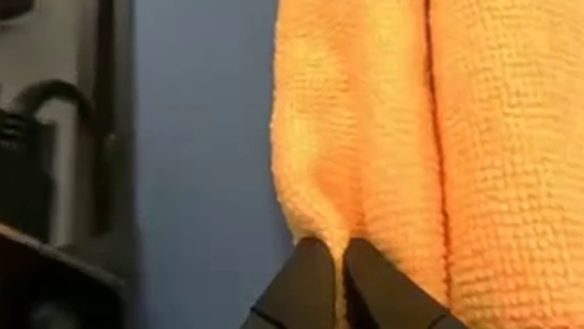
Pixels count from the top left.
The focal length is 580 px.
Q: How far is the spot at pixel (552, 25) from me, looking through this camera? Tell me briefly.
A: 12.4 cm or so.
Q: how far is the cloth @ (554, 58) from the spot at pixel (493, 67) in real life
Tell me briefly.
A: Looks like 1.2 cm.
Q: What's the camera's distance to the cloth @ (554, 58)? Tell me briefly.
A: 12.0 cm.
Q: Estimate, in the real 3D scene, the distance from the spot at pixel (511, 163) to the spot at pixel (154, 238). Tell me briefly.
A: ~7.8 cm
Q: Find the depth of the spot at pixel (581, 167). Answer in a sentence.
A: It's about 10.9 cm away.
Q: distance the spot at pixel (420, 104) and the spot at pixel (552, 25)
Answer in a sentence.
A: It comes to 3.2 cm.
Q: At what distance from the camera does the spot at pixel (511, 163) appear? Tell me briefly.
A: 11.0 cm.
Q: Roughly how far is the spot at pixel (581, 167) from the spot at pixel (390, 129) in the actual scene? Tell me briefly.
A: 3.6 cm
